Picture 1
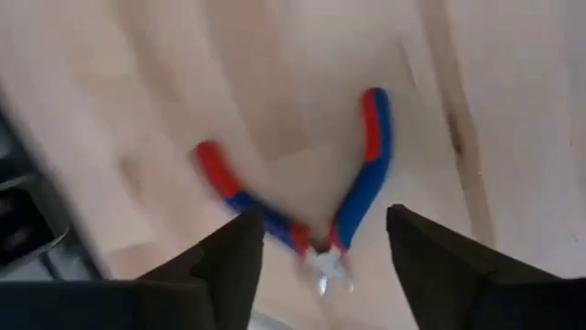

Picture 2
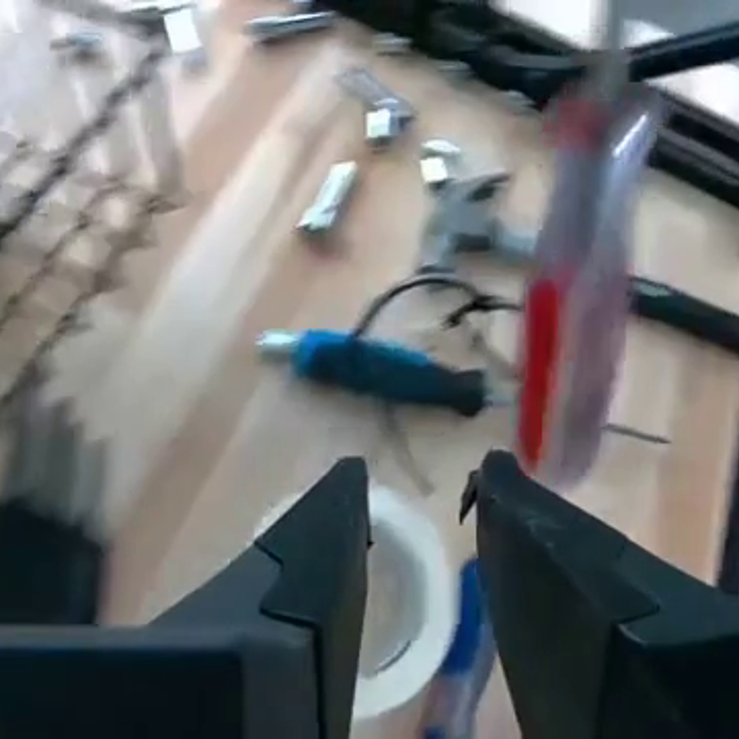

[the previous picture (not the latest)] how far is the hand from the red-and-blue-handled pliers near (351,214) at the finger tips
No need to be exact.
about 0.04 meters
